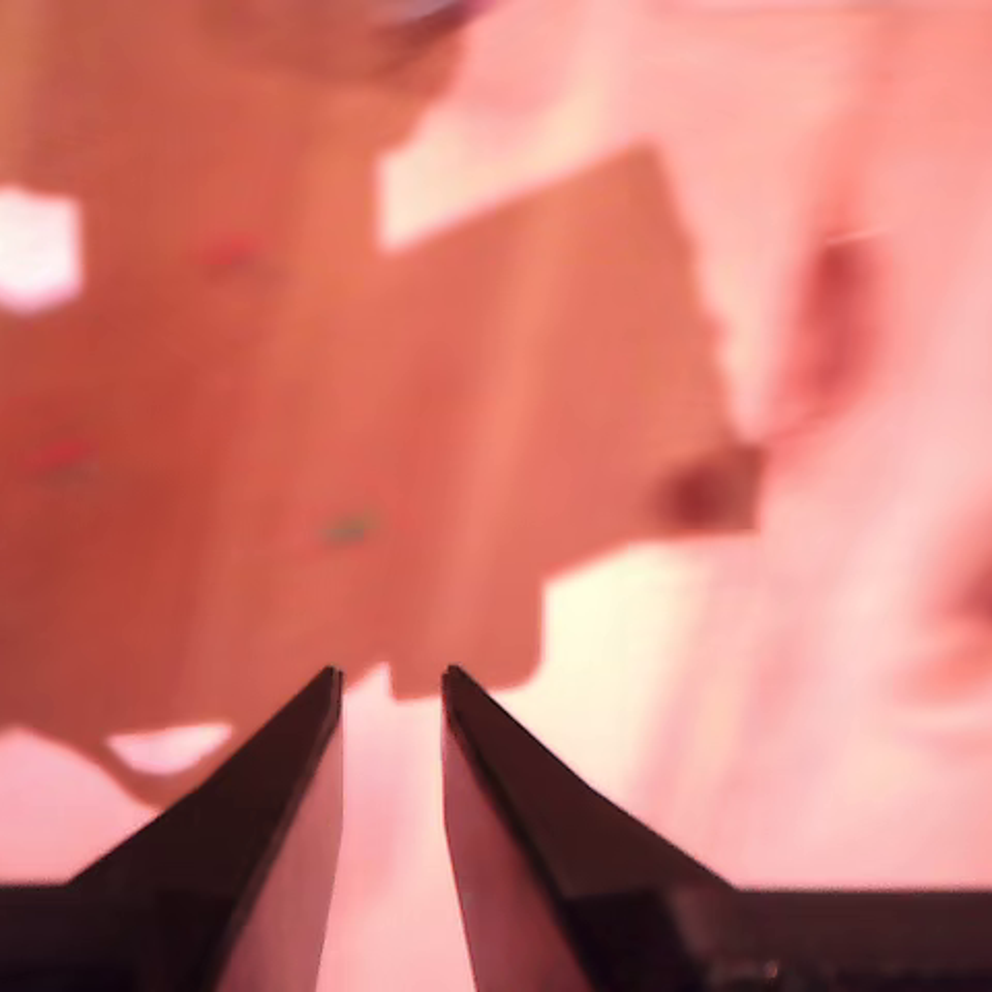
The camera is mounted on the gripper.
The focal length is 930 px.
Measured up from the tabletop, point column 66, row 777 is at 0.0 centimeters.
